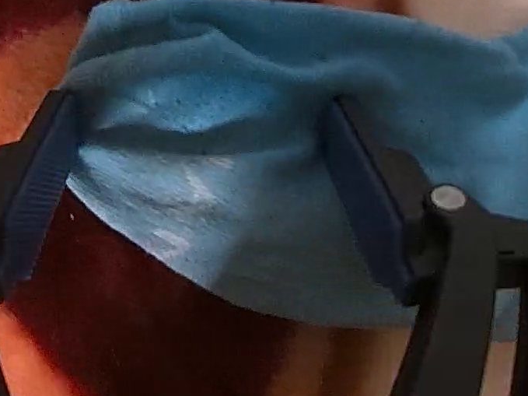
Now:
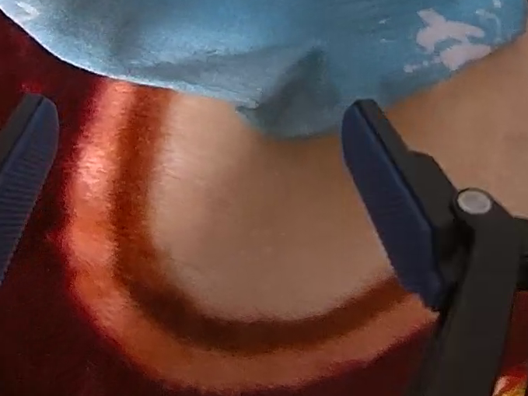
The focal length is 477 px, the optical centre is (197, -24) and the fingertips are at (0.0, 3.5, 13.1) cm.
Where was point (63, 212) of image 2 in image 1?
out of view
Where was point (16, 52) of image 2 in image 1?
[164, 291]
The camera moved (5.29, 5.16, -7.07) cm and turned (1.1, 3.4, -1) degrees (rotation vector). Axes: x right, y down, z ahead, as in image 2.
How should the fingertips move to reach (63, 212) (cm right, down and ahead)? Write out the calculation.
Match in image 1: out of view, so can't triangulate
Depth by eye ≈ 14.6 cm
Right of the camera ≈ -4.6 cm
Down from the camera ≈ 8.1 cm
Offset = (right, down, depth) - fingertips = (-4.6, 8.1, 14.6) - (0.0, 3.5, 13.1) = (-4.6, 4.6, 1.5) cm
If I closed now, would that point be between the fingertips? no
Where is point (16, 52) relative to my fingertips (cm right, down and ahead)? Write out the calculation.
Match in image 1: (164, 291)
Lens distortion: too large to triangulate
Depth by eye ≈ 16.8 cm
Right of the camera ≈ -6.7 cm
Down from the camera ≈ 2.8 cm
Offset = (right, down, depth) - fingertips = (-6.7, 2.8, 16.8) - (0.0, 3.5, 13.1) = (-6.7, -0.7, 3.7) cm
If I closed now, would that point be between the fingertips? no
